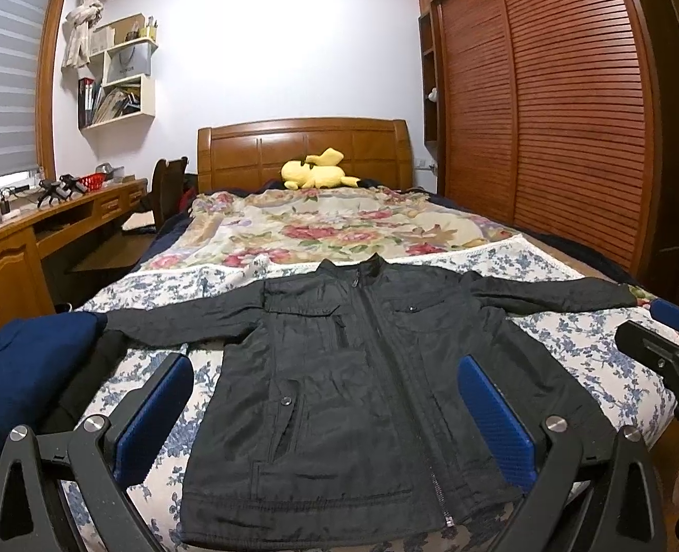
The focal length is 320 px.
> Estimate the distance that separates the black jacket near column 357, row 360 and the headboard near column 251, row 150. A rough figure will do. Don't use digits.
One thousand seven hundred forty-three millimetres
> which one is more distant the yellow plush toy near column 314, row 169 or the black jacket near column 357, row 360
The yellow plush toy
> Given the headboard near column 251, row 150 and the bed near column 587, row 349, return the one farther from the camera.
The headboard
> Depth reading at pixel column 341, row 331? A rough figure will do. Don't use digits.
Five hundred twenty-eight millimetres
